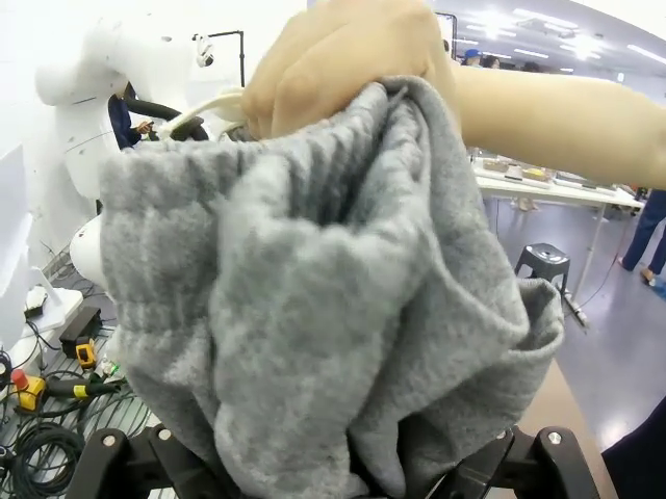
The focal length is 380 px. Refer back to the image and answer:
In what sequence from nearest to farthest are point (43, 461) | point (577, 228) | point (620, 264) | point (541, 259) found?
1. point (43, 461)
2. point (541, 259)
3. point (620, 264)
4. point (577, 228)

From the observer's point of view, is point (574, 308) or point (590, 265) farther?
point (590, 265)

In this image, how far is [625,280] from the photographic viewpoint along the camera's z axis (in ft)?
8.013

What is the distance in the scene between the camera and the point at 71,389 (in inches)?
24.82

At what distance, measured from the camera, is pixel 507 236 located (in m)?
3.150

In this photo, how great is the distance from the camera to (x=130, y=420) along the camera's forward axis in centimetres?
65.2

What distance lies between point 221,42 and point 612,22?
173.95 inches

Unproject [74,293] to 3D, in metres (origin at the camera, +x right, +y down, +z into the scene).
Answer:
(-0.751, 0.099, 0.911)

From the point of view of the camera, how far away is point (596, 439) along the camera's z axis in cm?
129.0

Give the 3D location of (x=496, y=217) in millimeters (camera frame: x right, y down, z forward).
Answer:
(1630, -418, 3511)

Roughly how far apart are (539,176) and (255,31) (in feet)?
9.542

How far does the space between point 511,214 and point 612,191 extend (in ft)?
6.523

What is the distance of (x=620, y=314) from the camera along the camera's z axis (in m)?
2.074

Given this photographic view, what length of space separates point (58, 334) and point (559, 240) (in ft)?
12.021

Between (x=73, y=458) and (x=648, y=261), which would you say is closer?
(x=73, y=458)

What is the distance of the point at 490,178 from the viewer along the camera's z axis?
1.700m

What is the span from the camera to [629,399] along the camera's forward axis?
144.3 cm

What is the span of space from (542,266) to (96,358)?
7.073 ft

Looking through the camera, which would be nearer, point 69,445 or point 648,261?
point 69,445

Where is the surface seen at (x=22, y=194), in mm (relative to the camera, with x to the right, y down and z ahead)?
(-914, -190, 825)

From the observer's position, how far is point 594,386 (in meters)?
1.577

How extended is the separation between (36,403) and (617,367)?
99.93 inches

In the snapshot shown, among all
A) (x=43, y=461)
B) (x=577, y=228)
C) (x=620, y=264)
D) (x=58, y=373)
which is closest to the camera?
(x=43, y=461)
